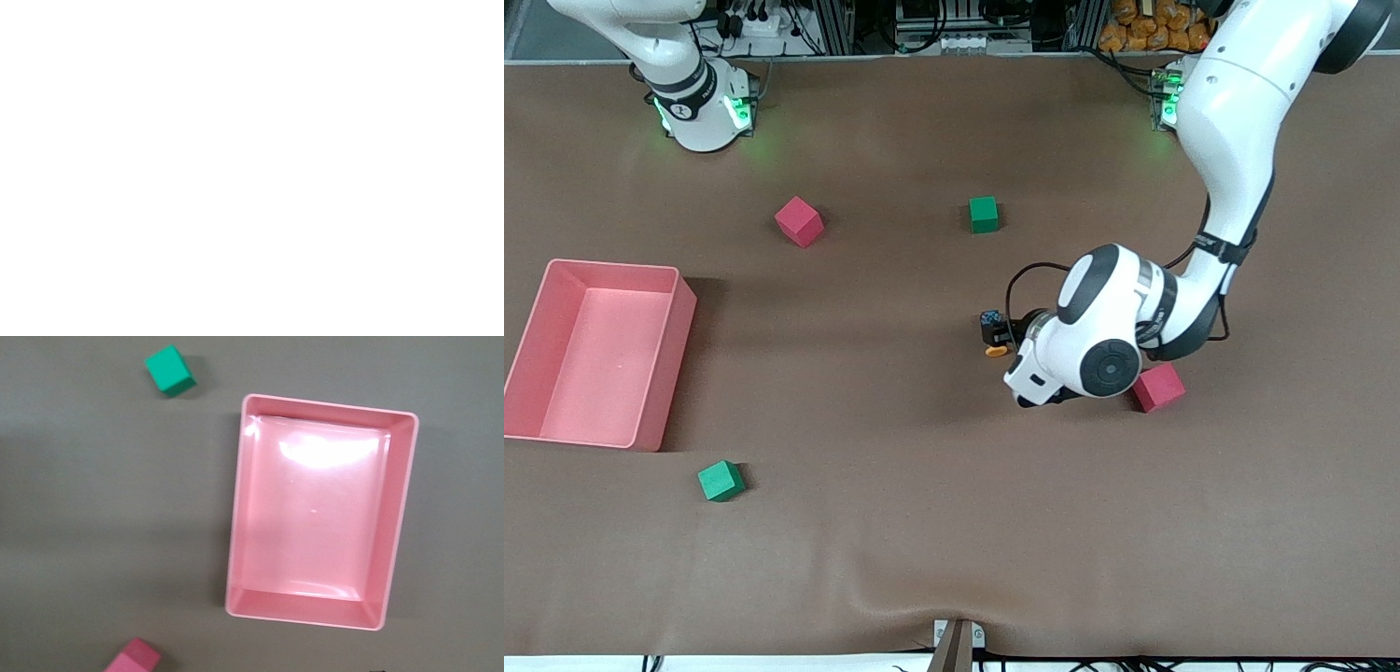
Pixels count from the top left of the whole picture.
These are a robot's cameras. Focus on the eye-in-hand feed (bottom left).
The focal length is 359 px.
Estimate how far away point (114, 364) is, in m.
0.565
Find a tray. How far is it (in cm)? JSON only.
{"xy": [238, 536], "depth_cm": 57.6}
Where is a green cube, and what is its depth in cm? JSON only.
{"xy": [170, 370], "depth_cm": 52.3}
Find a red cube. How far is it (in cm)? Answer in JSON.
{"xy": [131, 664], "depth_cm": 60.8}
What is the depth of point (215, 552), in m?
0.628
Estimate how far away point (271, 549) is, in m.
0.625
